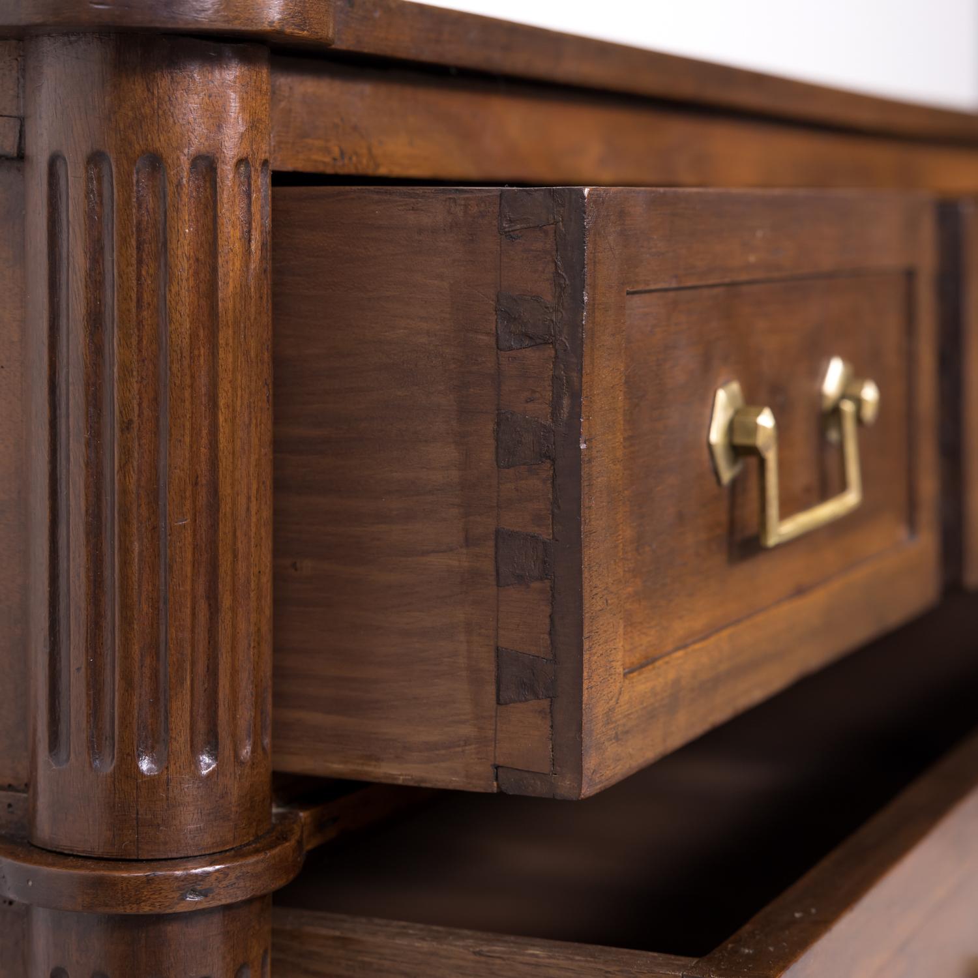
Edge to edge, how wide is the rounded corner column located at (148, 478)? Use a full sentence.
The breadth of the rounded corner column located at (148, 478) is about 6.1 centimeters.
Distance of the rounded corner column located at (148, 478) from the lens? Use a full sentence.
The rounded corner column located at (148, 478) is at a depth of 61.0 centimeters.
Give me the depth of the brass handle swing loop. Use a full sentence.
From where the picture was taken, the brass handle swing loop is about 69.5 centimeters away.
